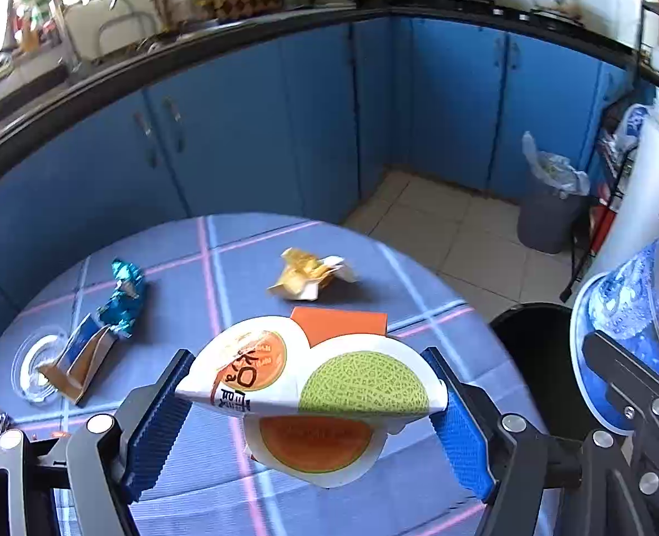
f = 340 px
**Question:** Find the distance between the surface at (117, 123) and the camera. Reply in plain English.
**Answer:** Depth: 433 mm.

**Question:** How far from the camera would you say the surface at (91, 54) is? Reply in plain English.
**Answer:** 625 mm.

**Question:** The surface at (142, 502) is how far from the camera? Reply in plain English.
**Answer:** Its depth is about 174 mm.

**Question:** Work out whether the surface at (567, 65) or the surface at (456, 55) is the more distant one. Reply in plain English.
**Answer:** Probably the surface at (456, 55).

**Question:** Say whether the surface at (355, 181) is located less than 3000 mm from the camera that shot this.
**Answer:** yep

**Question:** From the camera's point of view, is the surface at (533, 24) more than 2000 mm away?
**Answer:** nope

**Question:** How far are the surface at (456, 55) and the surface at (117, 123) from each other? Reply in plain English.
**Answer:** About 1189 mm, straight-line.

